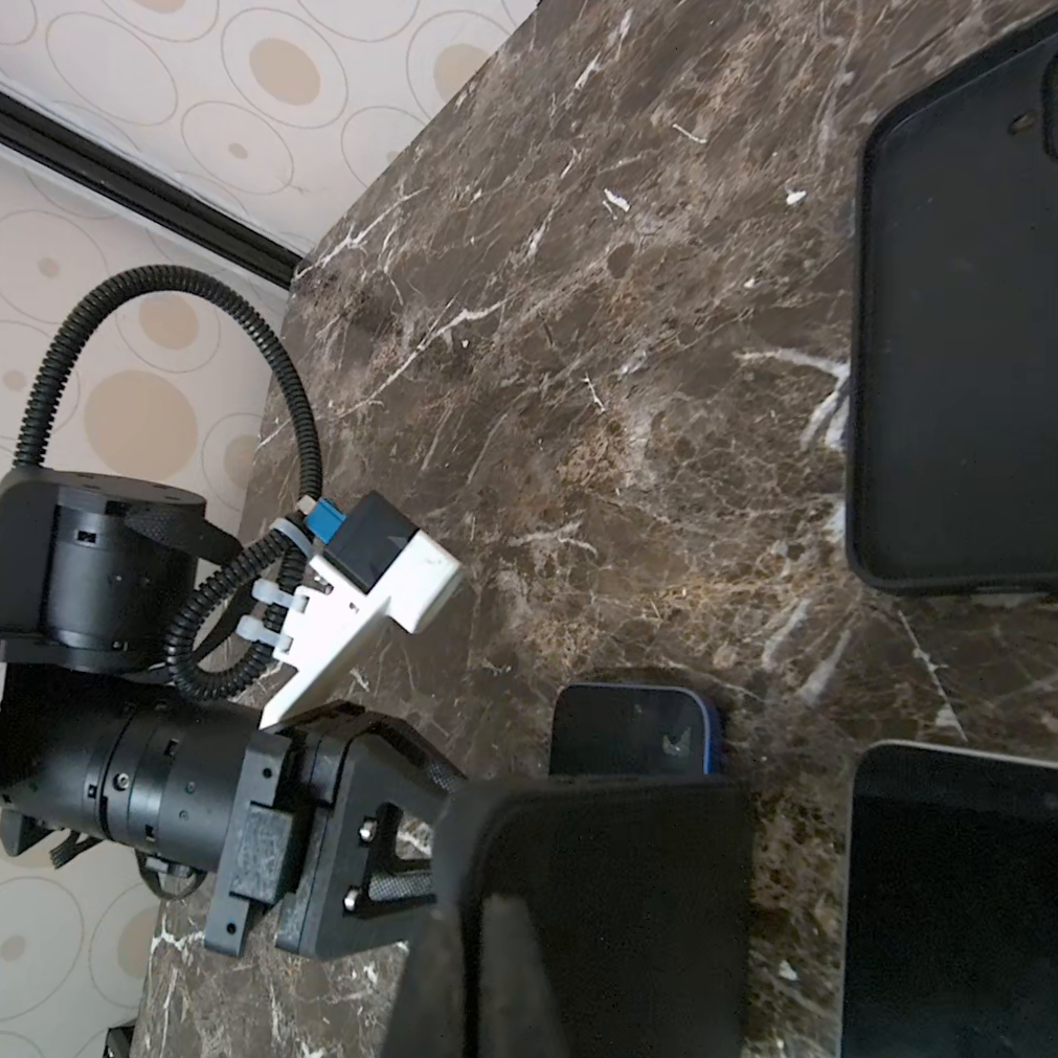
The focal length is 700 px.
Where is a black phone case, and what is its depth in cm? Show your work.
Position in the image: (1023, 435)
Opposite edges: (1017, 31), (1028, 588)
Size in the image = sqrt((1028 - 1017)^2 + (588 - 31)^2) = 557 px
True size ≈ 15.2 cm
Depth = focal length * true size / size in the image = 700 * 15.2 / 557 = 19.1 cm
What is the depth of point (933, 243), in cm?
20.9
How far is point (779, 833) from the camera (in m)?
0.205
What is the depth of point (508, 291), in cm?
40.0
